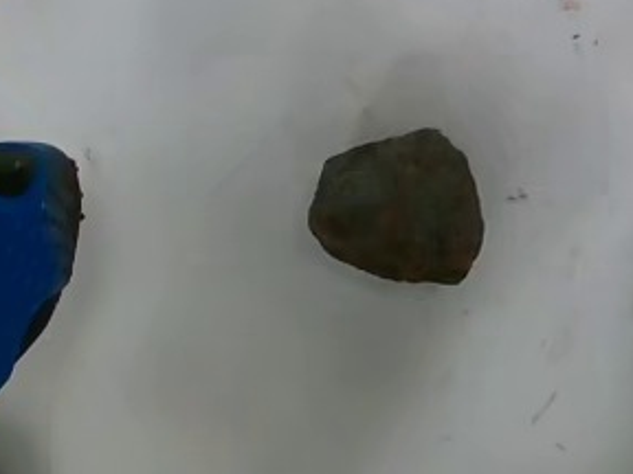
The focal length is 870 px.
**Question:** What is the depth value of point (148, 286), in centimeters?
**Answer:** 14.8 cm.

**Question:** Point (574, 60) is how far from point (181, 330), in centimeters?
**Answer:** 7.9 cm.

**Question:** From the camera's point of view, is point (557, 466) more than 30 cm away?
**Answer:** No.

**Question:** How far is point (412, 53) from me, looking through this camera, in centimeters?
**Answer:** 12.9 cm.

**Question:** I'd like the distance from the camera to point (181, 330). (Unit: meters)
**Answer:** 0.151 m.

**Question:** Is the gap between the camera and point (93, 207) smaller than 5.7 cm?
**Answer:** No.

